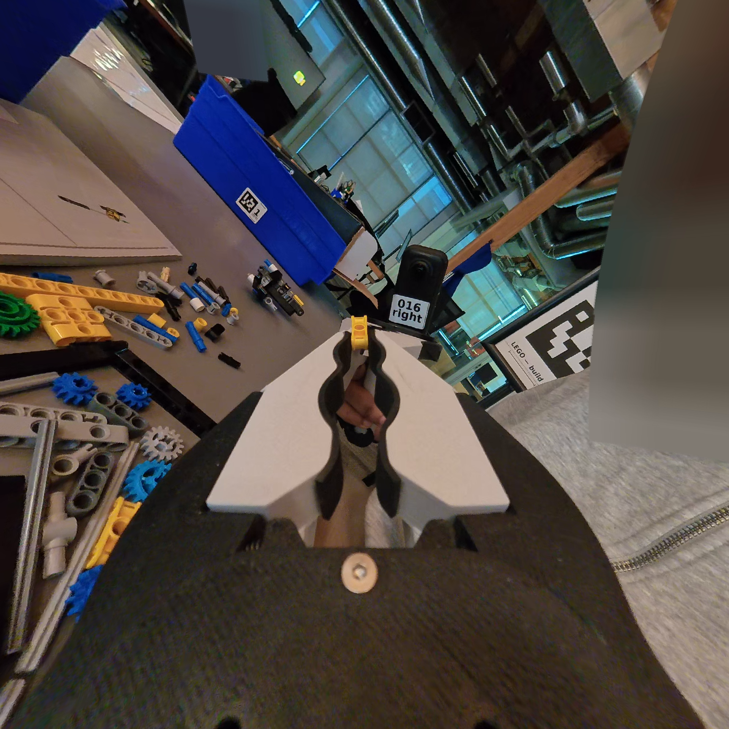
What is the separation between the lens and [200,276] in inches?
10.19

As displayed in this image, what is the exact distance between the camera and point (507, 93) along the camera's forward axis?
3.587 metres

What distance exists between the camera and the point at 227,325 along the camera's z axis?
256 millimetres

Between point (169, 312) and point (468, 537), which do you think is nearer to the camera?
point (468, 537)

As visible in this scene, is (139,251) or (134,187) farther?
(134,187)

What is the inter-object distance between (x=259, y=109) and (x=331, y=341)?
2.636 meters

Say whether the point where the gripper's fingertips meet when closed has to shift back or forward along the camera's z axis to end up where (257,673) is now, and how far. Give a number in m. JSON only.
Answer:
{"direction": "back", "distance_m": 0.112}

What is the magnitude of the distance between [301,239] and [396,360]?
417 mm

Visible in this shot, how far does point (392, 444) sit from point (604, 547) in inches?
8.06

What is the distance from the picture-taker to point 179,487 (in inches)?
2.65

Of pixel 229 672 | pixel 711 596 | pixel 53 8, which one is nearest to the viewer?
pixel 229 672

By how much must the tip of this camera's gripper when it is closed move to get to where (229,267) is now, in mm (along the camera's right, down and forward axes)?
(-147, -91, 179)

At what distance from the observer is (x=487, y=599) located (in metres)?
0.047

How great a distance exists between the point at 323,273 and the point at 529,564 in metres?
0.476

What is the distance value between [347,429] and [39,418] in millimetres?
228

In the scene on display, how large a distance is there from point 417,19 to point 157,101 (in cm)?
486.0

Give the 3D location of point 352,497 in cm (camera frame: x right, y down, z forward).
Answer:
(-1.0, 11.2, 25.8)

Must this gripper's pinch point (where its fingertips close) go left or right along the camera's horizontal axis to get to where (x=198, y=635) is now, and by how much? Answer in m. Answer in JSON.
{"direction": "left", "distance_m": 0.024}

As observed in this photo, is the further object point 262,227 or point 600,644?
point 262,227

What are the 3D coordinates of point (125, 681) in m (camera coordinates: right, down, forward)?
(-0.031, 0.041, 0.040)

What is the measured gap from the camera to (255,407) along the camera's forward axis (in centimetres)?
8.9

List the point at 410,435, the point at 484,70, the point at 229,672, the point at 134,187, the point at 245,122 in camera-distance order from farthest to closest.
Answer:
the point at 484,70 > the point at 245,122 > the point at 134,187 > the point at 410,435 > the point at 229,672

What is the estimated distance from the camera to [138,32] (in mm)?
1783

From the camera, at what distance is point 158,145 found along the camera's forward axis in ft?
1.285

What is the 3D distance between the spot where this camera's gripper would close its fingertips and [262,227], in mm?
403

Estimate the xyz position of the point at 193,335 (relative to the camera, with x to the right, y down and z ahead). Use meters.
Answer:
(-0.115, -0.020, 0.206)

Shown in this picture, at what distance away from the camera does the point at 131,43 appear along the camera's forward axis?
3.133 meters
